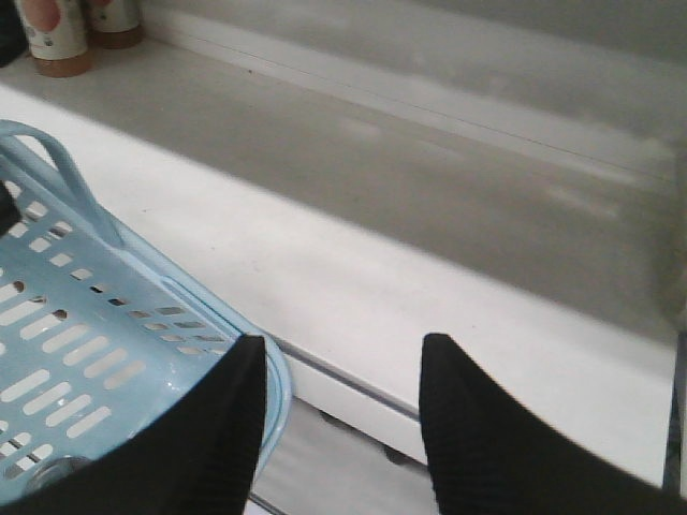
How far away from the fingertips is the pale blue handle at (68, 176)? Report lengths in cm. 19.2
